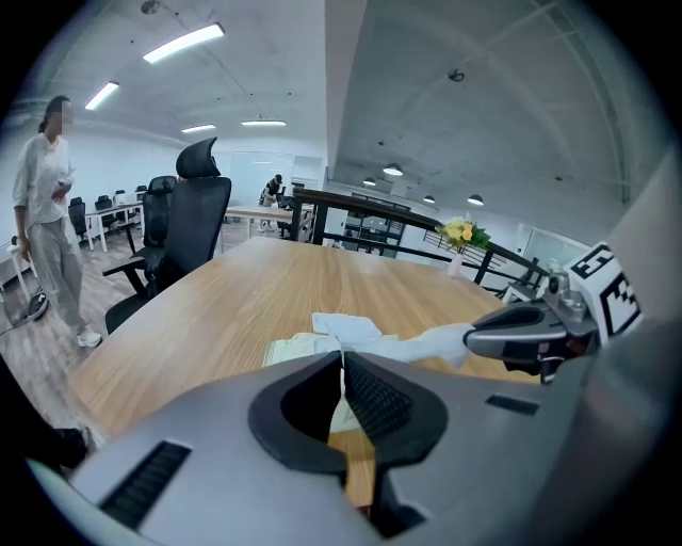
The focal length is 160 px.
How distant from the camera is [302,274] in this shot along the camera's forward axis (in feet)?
1.495

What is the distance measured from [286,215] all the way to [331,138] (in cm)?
194.4

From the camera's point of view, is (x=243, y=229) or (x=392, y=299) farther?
(x=243, y=229)

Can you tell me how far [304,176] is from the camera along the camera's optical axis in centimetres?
462.6

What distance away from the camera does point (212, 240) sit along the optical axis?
21.17 inches

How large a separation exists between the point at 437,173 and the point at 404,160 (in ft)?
4.398

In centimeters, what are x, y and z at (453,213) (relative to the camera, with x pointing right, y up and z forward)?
(458.4, 241.0, 558.3)

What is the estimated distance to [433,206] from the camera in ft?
20.508

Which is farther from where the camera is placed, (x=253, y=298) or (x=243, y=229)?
(x=243, y=229)

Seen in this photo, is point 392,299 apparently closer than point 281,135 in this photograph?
Yes

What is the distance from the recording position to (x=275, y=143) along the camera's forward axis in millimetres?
3852

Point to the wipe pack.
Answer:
(290,349)

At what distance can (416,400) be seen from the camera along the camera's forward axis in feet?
0.163

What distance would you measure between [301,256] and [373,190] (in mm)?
6567

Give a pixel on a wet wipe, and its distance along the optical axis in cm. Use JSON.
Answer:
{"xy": [436, 342], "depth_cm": 15.6}

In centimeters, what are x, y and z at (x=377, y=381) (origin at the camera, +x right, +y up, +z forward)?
(1.8, -5.2, 6.8)

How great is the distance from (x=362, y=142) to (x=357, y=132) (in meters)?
0.486

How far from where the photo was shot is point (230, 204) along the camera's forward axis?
14.142 ft

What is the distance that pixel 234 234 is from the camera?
3.653m
